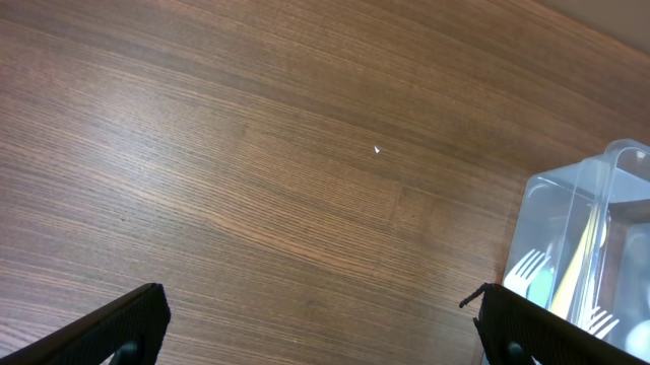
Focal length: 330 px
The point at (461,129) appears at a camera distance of 14.0 inches.
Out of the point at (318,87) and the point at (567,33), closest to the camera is the point at (318,87).
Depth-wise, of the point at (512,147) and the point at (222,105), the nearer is the point at (222,105).
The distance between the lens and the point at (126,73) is 11.9 inches.
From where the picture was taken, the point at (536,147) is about 14.6 inches away.
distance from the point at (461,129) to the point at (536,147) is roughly 3.7 inches
